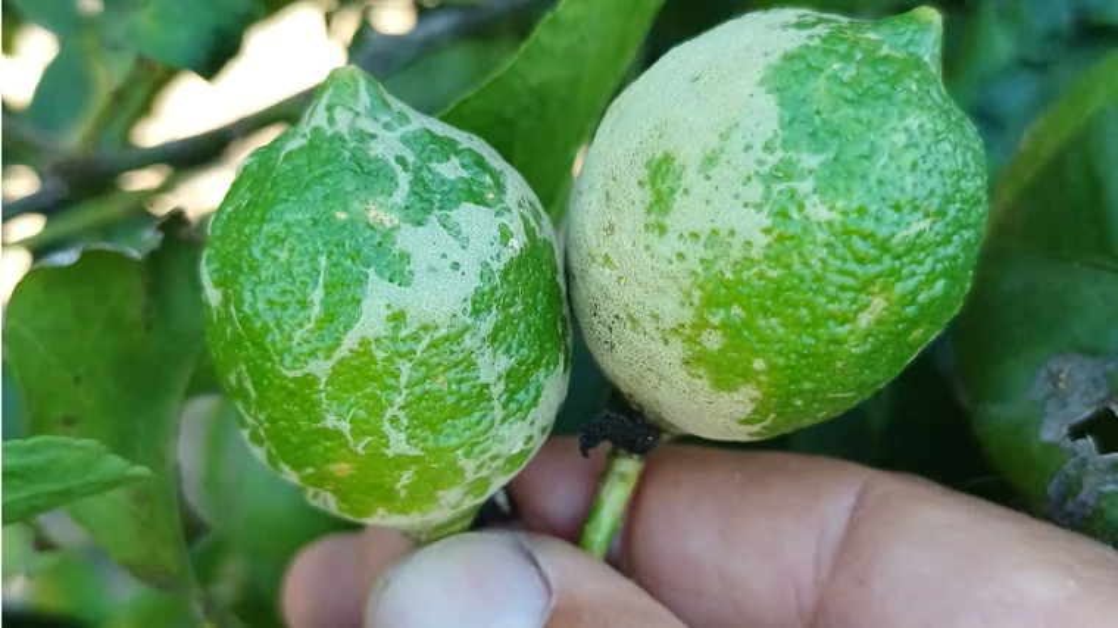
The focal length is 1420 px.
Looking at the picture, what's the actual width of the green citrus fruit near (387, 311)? About 3.5 cm, judging by the image.
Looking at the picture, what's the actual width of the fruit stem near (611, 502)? About 0.3 cm, judging by the image.
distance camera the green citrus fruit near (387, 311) About 13.7 cm from the camera.
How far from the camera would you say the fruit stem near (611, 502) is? Depth: 16.0 cm.
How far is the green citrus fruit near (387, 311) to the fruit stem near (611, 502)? I'd say 3.9 cm.
